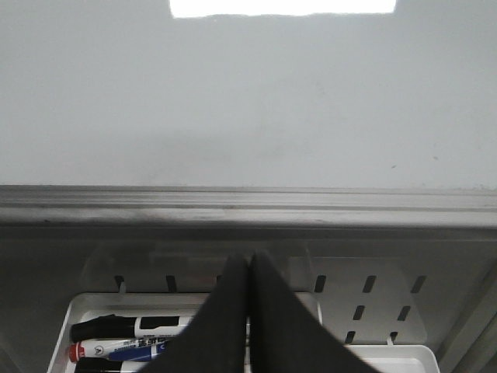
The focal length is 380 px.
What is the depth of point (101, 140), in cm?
19.7
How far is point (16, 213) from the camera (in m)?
0.192
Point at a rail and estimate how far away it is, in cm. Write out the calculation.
Position in the image: (248, 203)
Edge pixels: (248, 188), (248, 224)
Apparent span = 224 - 188 = 36 px
Actual span ≈ 1.8 cm
Distance = focal length · actual span / apparent span = 380 · 1.8 / 36 = 19.0 cm
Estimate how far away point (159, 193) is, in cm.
19.7
